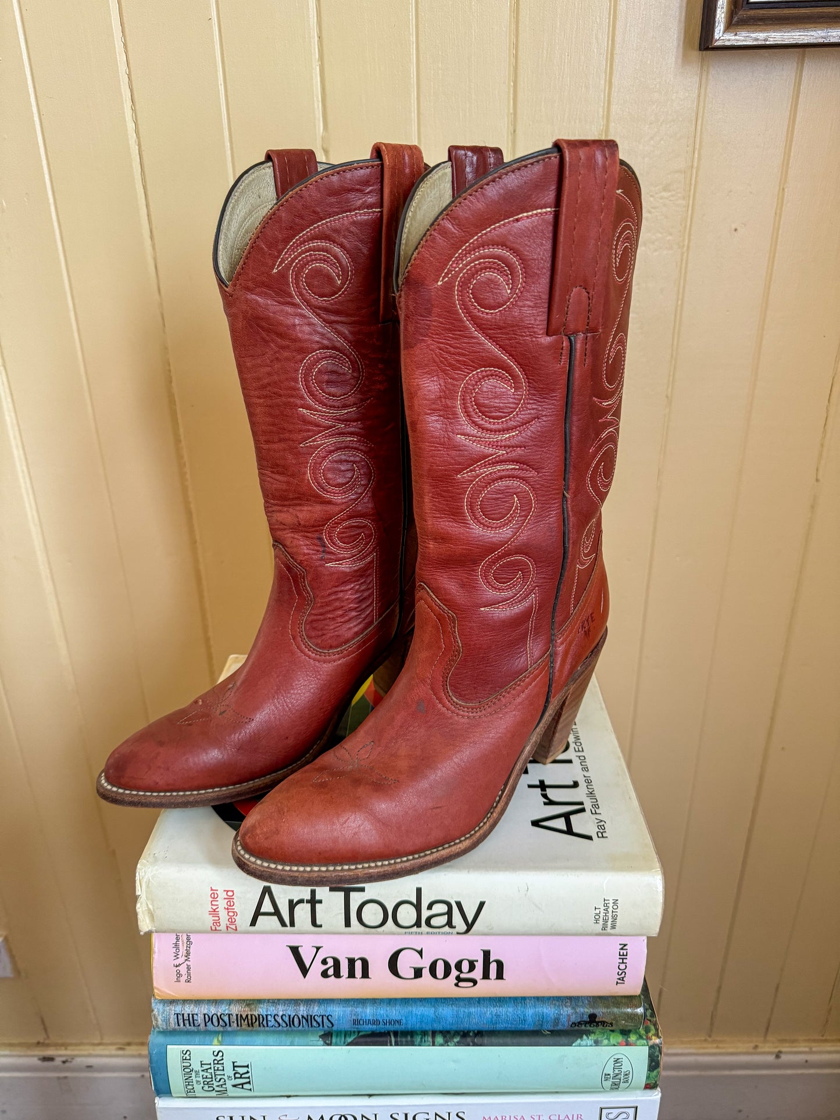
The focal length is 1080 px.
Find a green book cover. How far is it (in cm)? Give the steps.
Location: (404, 1062)
Edge pixels: (153, 1066), (660, 1058)
Size in the image = √((660 - 153)² + (1066 - 1058)²) = 507 px
True size ≈ 27.4 cm
Distance from the camera = focal length · true size / size in the image = 1080 · 27.4 / 507 = 58.4 cm
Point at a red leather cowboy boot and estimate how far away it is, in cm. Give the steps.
Location: (485, 516)
Edge pixels: (396, 875), (575, 141)
Size in the image = √((575 - 396)² + (875 - 141)²) = 756 px
True size ≈ 39.5 cm
Distance from the camera = focal length · true size / size in the image = 1080 · 39.5 / 756 = 56.4 cm
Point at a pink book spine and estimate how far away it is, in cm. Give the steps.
Location: (391, 966)
Edge pixels: (152, 966), (643, 966)
Size in the image = 643 - 152 = 491 px
True size ≈ 26.5 cm
Distance from the camera = focal length · true size / size in the image = 1080 · 26.5 / 491 = 58.3 cm
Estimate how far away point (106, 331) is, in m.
0.782
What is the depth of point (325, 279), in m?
0.578
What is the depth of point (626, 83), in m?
0.710
